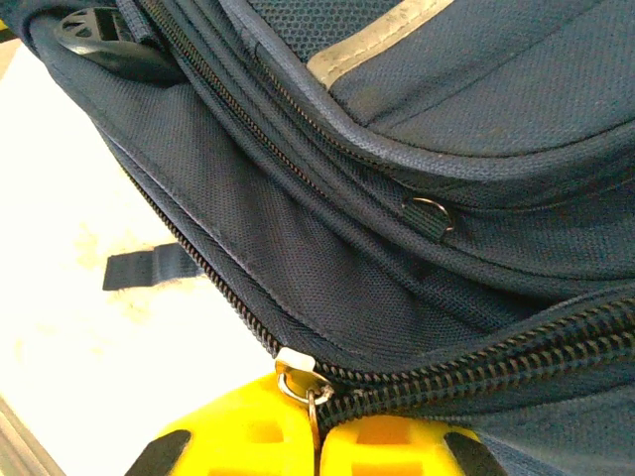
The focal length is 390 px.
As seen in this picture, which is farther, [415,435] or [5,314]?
[5,314]

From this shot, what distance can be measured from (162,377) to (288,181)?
187 mm

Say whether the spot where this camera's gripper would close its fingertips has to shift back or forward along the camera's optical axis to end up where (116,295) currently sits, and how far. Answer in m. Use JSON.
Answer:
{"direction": "forward", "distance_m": 0.175}

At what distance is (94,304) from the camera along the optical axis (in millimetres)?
275

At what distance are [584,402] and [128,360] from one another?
0.253m

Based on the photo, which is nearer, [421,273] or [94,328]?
[421,273]

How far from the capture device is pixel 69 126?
1.128ft

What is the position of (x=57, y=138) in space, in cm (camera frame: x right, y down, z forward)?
(-23.4, -9.2, 34.7)

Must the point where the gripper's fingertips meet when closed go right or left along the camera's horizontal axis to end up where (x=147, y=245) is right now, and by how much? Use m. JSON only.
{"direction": "left", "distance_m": 0.118}

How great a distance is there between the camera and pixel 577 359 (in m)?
0.061

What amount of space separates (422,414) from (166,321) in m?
0.210

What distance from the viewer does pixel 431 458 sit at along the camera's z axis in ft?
0.187

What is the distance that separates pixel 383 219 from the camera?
0.305ft

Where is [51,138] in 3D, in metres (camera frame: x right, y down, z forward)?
(-0.242, -0.094, 0.352)

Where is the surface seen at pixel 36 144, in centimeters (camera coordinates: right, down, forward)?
(-26.2, -9.0, 36.0)

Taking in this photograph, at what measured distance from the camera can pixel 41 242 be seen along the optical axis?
12.59 inches

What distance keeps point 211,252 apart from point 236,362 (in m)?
0.145

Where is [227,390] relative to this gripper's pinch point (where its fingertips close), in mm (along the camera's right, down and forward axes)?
(-50, 46, 122)

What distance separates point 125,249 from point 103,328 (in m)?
0.056

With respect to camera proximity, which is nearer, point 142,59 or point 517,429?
point 517,429

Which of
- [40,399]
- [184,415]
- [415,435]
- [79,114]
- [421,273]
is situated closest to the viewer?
[415,435]

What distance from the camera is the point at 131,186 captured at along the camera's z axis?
0.290 m

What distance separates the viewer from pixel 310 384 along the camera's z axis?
7.7cm

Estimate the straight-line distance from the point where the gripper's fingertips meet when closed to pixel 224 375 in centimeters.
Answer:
14.1

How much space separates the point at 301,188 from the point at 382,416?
57 mm

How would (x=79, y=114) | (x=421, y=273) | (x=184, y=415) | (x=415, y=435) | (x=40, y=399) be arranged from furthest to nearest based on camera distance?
(x=79, y=114) → (x=40, y=399) → (x=184, y=415) → (x=421, y=273) → (x=415, y=435)

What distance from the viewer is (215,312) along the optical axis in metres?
0.230
